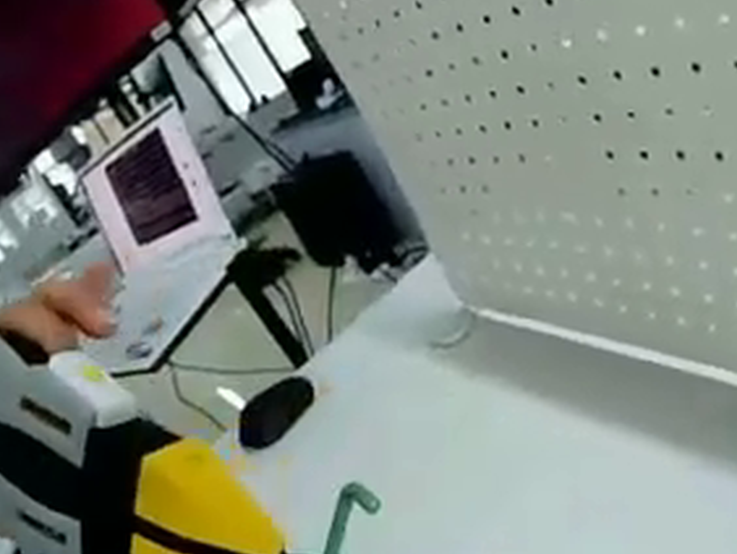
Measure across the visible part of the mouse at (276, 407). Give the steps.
Real size: about 10.0 cm
Edge pixels: (240, 444), (305, 379)
Apparent size = sqrt((305 - 240)^2 + (444 - 379)^2) = 92 px
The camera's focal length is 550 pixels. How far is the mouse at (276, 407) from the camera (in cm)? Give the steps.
Depth = focal length * real size / apparent size = 550 * 10.0 / 92 = 59.8 cm
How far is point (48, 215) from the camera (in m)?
4.987
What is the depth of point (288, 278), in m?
3.225
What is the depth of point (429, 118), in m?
0.419
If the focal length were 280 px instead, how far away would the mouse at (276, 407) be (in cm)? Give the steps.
Depth = focal length * real size / apparent size = 280 * 10.0 / 92 = 30.4 cm
